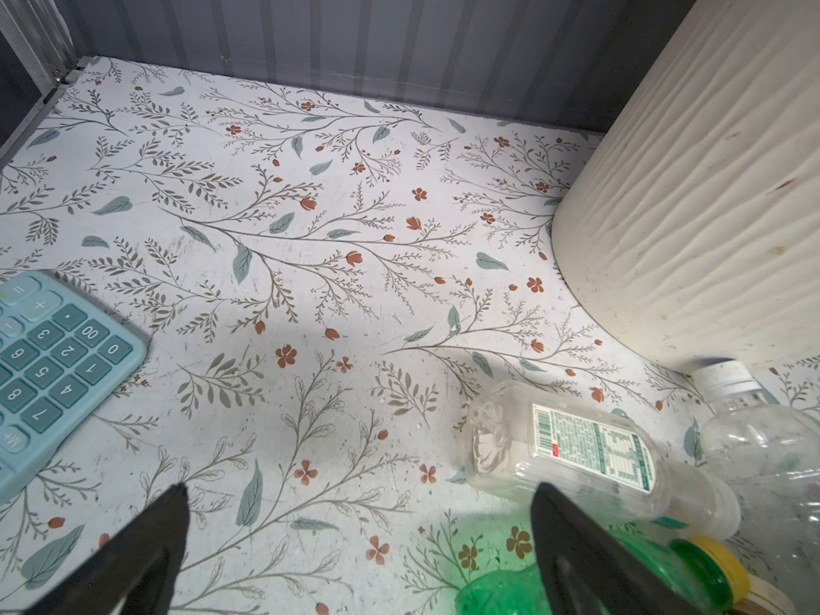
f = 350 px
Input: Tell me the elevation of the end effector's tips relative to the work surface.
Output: approximately 146 mm
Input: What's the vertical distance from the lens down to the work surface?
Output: approximately 252 mm
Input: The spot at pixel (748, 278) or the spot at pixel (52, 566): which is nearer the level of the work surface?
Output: the spot at pixel (52, 566)
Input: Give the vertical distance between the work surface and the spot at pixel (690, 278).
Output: approximately 84 mm
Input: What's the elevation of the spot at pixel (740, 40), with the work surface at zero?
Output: approximately 181 mm
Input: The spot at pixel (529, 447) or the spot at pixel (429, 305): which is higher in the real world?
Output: the spot at pixel (529, 447)
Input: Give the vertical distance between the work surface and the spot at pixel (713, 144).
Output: approximately 145 mm
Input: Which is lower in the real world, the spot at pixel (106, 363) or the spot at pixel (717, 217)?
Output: the spot at pixel (106, 363)
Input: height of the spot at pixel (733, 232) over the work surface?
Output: approximately 120 mm
